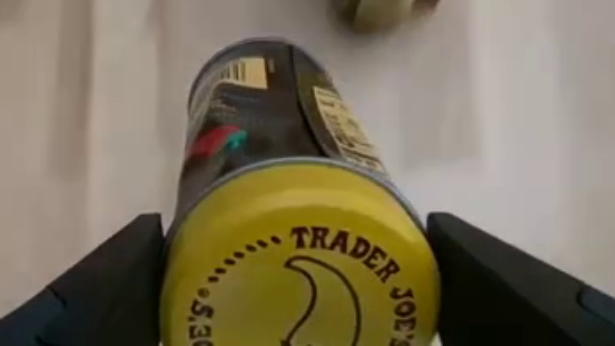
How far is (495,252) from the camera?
9.1 cm

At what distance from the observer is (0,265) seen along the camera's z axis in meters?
0.330

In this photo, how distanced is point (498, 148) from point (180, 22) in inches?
8.08

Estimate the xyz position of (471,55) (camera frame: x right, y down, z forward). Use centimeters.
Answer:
(9.7, -7.1, 35.3)

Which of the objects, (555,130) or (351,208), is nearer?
(351,208)

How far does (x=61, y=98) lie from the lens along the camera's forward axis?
1.118 feet

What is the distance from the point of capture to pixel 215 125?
12.3cm

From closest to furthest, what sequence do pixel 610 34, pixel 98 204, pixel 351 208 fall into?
pixel 351 208 → pixel 98 204 → pixel 610 34

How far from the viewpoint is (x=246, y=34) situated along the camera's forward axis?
34.9cm

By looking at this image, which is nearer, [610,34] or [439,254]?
[439,254]

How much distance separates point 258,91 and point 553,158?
0.261m

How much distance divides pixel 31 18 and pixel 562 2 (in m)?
0.330

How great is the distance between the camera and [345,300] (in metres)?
0.093

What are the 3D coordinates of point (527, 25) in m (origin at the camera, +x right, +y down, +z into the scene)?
(0.130, -0.089, 0.356)

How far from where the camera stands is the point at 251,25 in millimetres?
350

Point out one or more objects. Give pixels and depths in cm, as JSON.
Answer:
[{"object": "yellow-lidded spice jar", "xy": [292, 252], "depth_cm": 8.9}]

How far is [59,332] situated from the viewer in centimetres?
6.1
